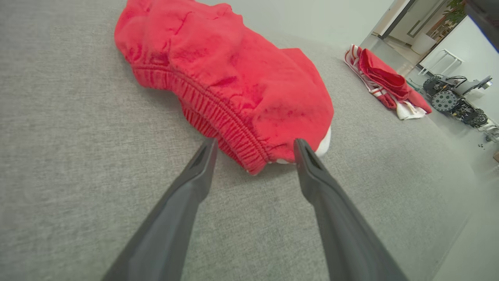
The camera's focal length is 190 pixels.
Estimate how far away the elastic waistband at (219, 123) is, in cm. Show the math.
True span: about 10.4 cm
Edges: (148, 65), (267, 162)
Span in pixels = sqrt((267 - 148)^2 + (162 - 65)^2) = 154 px
Depth = focal length * true span / span in pixels = 190 * 10.4 / 154 = 12.8 cm
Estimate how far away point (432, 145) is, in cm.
33.0
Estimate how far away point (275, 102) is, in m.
0.126
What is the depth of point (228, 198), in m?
0.131
